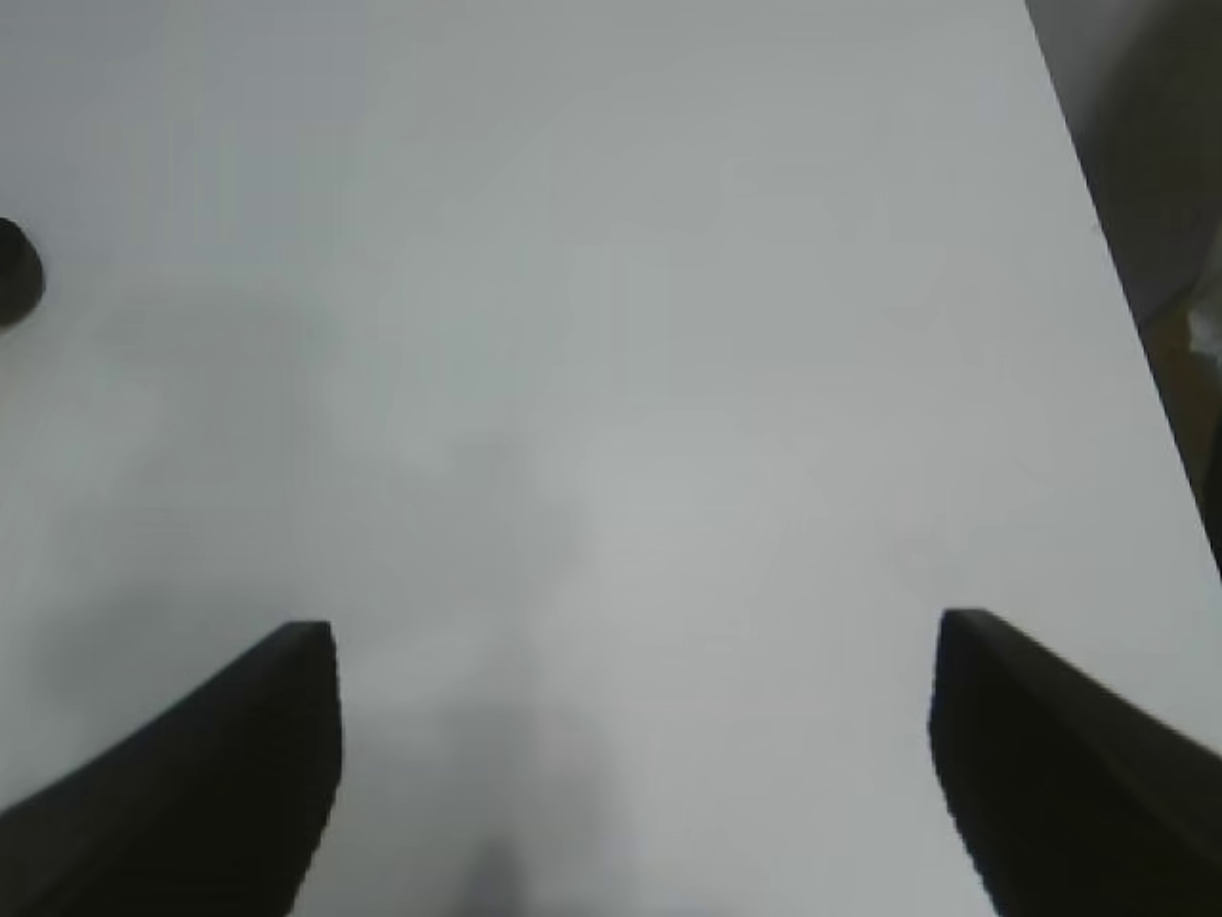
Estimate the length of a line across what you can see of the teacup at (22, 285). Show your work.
Physical span ≈ 3.7 cm
Edges: (22, 232), (22, 319)
Apparent span = 319 − 232 = 87 px
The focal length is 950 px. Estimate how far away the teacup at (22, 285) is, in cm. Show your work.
Depth = focal length × physical span / apparent span = 950 × 3.7 / 87 = 40.4 cm
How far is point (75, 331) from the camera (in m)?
0.416
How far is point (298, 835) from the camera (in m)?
0.107
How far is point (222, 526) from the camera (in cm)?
37.8
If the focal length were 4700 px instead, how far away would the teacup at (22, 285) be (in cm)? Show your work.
Depth = focal length × physical span / apparent span = 4700 × 3.7 / 87 = 199.9 cm
